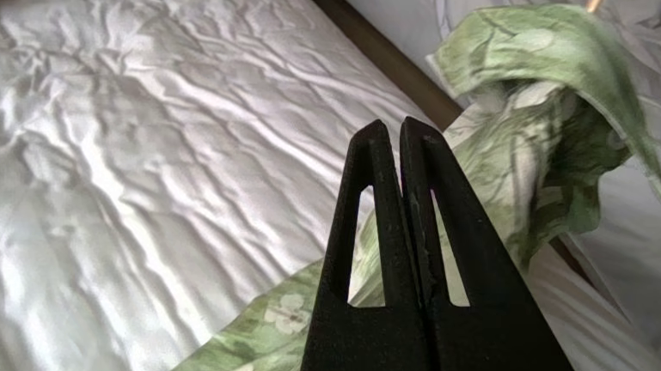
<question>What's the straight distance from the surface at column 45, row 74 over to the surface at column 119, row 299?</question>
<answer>~0.342 m</answer>
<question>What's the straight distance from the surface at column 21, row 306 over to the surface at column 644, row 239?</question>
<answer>~1.197 m</answer>
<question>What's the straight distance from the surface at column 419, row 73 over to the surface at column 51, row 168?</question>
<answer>~1.282 m</answer>
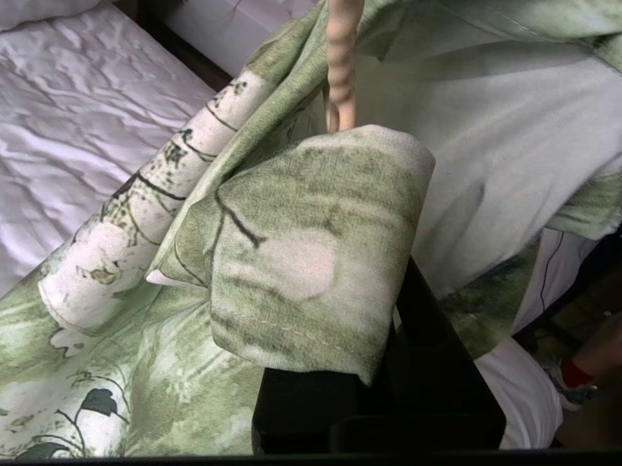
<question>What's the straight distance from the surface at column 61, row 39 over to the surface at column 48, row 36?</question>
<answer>~0.020 m</answer>
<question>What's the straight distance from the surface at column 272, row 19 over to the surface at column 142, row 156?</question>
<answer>~1.051 m</answer>
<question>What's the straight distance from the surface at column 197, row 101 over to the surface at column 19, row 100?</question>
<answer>~0.290 m</answer>
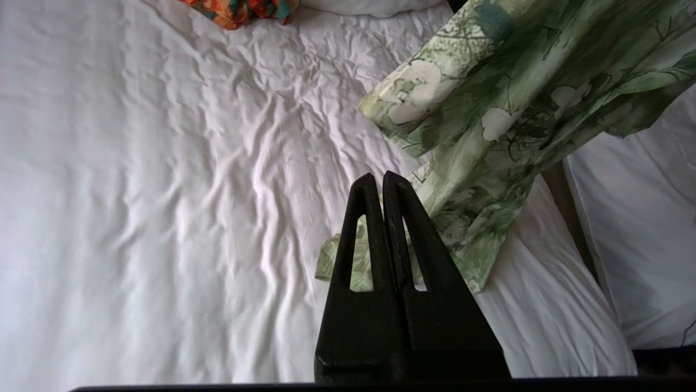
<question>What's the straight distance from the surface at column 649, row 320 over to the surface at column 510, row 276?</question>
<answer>~0.821 m</answer>
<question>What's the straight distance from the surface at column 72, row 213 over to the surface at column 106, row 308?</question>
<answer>~0.148 m</answer>
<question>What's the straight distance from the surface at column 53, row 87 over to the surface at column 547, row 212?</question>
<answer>~1.024 m</answer>
